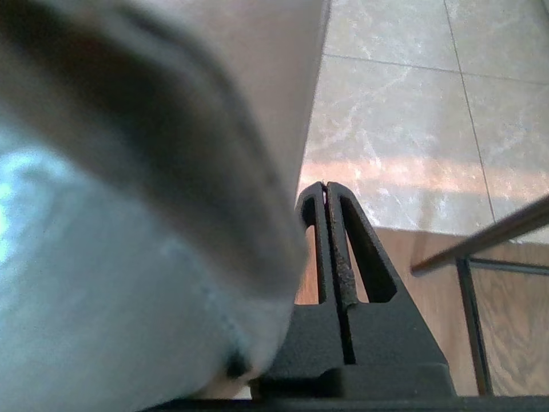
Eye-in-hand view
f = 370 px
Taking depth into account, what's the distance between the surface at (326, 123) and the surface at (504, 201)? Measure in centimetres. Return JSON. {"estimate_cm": 52.2}
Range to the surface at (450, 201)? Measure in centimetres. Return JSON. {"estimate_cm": 93.2}
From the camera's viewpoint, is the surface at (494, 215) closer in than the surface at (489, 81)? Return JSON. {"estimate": true}
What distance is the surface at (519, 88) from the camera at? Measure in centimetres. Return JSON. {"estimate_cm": 115.9}
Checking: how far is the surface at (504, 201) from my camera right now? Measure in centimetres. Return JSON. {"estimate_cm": 94.1}
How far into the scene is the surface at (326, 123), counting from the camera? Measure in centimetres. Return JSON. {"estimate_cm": 103.5}
